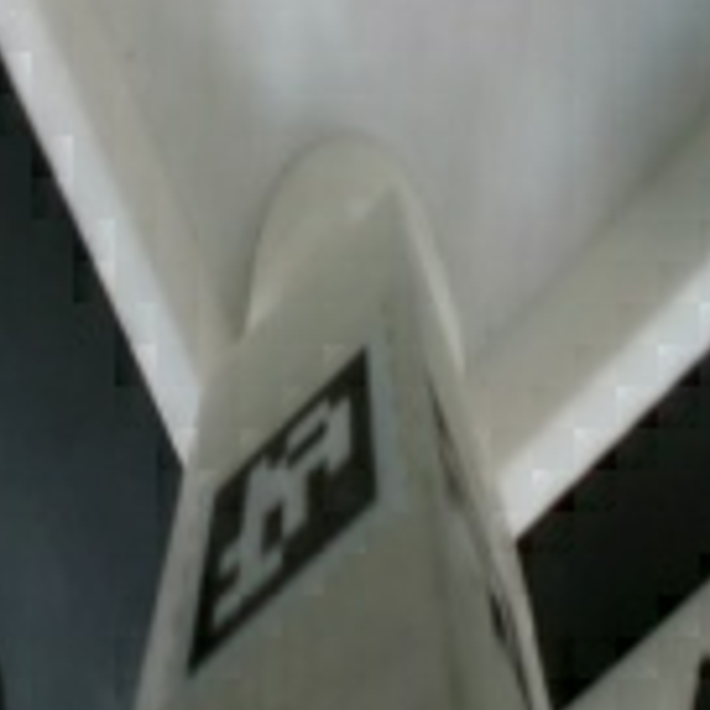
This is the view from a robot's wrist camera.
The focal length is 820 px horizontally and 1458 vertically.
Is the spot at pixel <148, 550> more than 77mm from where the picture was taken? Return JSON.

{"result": true}

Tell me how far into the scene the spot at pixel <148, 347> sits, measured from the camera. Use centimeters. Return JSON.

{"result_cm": 11.9}

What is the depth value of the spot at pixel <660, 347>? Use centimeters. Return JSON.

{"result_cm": 12.4}

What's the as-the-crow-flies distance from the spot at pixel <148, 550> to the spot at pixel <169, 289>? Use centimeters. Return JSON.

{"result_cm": 4.6}

